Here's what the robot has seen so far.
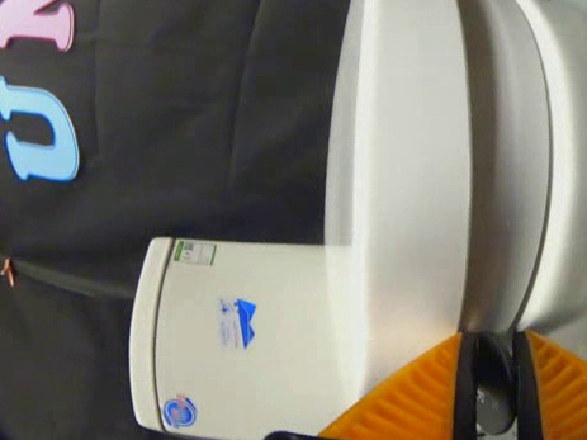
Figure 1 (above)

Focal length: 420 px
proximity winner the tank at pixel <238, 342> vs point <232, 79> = The tank at pixel <238, 342>
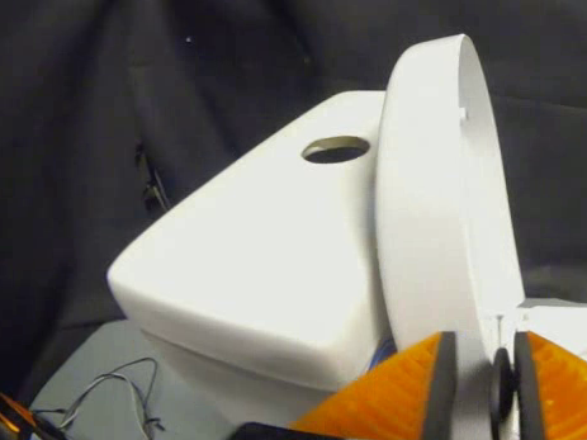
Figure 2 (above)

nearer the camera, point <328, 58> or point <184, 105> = Point <328, 58>
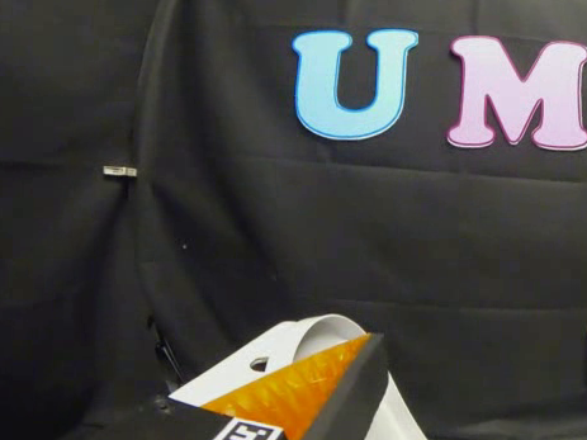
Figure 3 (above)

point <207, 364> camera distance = 132.4 cm
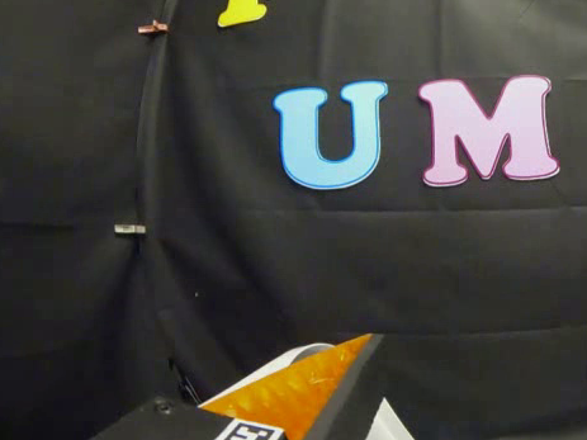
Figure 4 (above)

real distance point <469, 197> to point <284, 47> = 76.9 cm
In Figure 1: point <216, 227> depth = 116.5 cm
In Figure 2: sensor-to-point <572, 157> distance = 72.8 cm
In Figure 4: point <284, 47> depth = 120.7 cm
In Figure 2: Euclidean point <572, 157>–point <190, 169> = 95.9 cm
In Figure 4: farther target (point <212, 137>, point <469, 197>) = Point <212, 137>
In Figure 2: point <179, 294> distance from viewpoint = 17.6 cm
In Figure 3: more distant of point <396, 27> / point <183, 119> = Point <183, 119>
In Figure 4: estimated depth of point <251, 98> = 124.0 cm
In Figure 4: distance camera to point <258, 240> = 121.5 cm
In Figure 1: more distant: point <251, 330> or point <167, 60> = Point <167, 60>
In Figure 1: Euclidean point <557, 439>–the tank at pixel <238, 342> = 48.3 cm
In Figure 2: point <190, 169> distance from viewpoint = 111.7 cm
